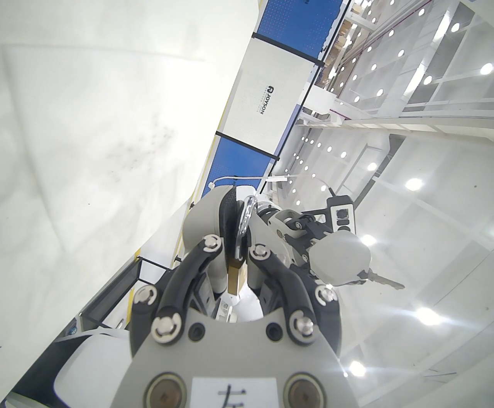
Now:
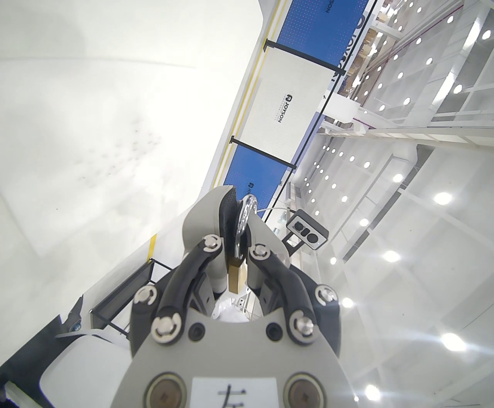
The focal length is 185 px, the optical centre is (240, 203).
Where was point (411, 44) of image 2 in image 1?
[384, 36]
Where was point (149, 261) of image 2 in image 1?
[137, 259]
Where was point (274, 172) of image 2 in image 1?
[257, 164]
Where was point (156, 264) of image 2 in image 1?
[144, 262]
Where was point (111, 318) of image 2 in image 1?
[102, 320]
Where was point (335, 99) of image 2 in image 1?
[313, 90]
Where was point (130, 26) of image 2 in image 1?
[162, 20]
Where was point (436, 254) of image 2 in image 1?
[409, 236]
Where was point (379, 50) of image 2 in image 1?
[353, 42]
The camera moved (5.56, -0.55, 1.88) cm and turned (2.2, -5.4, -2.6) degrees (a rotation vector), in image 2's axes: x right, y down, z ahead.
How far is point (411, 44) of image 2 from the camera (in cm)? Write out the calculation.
Same point in image 1: (384, 36)
Lens distortion: too large to triangulate
Estimated depth ≈ 883.5 cm
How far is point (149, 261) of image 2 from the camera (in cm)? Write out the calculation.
Same point in image 1: (137, 259)
Lens distortion: small
Corrected for the turn = (137, 259) rotated by (-2.2, 5.4, 2.6) degrees = (155, 260)
Parallax in x = 155 - 149 = 6 px, too small to triangulate
Estimated depth ≈ 218.8 cm
